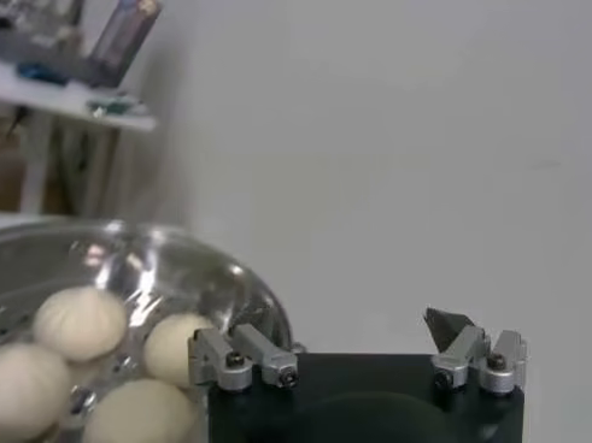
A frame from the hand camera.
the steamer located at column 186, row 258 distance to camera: 49 centimeters.
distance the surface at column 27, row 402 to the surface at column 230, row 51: 84 centimeters.
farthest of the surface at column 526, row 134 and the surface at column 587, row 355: The surface at column 526, row 134.
